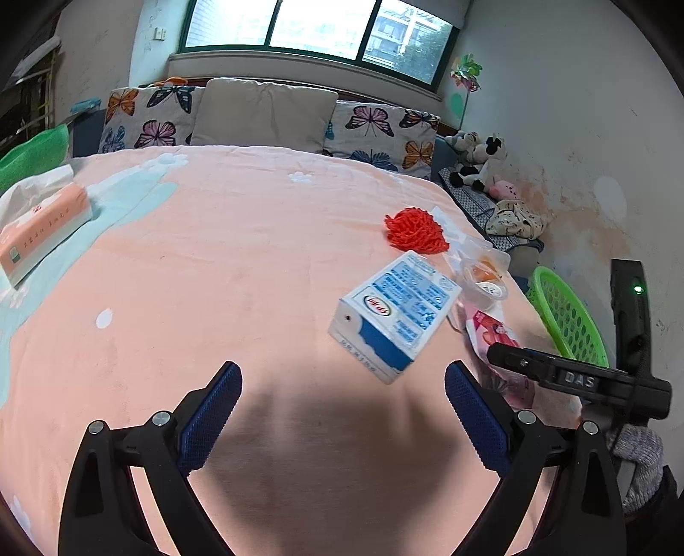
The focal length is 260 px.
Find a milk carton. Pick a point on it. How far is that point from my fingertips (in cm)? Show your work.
Where the fingertips would meet: pixel (340, 360), depth ≈ 13.1 cm
Milk carton: pixel (388, 319), depth ≈ 17.5 cm
Forward = object depth - fingertip depth = 17.5 - 13.1 = 4.4 cm
Right of the fingertips ≈ 3.2 cm
Down from the fingertips ≈ -1.6 cm
Straight-line distance = √(forward² + right² + down²) = √(4.4² + 3.2² + (-1.6)²) = 5.7 cm
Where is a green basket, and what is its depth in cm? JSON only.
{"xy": [566, 319], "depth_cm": 41.7}
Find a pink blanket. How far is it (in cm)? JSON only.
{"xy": [326, 460], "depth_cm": 13.7}
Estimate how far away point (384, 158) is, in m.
1.066
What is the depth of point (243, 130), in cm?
87.2
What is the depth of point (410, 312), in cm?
18.7
